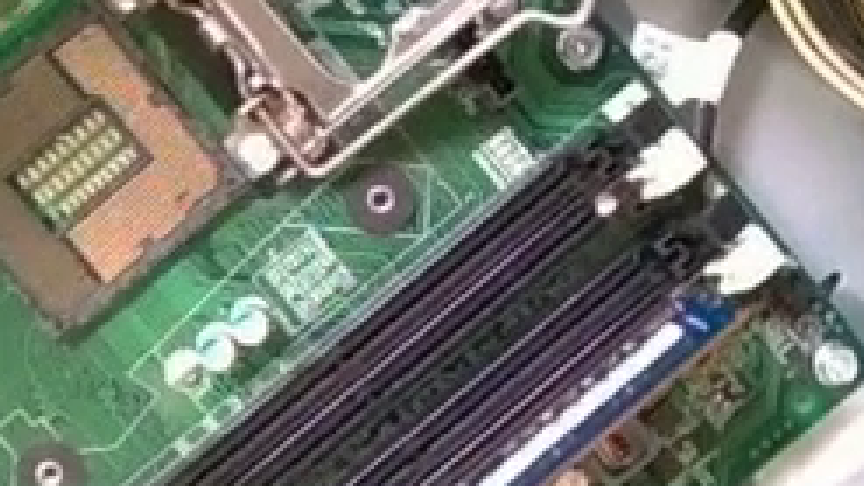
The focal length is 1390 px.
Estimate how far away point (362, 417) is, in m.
0.236
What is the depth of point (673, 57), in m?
0.246
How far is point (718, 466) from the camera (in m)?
0.245
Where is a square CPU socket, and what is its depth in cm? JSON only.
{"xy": [75, 166], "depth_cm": 23.7}
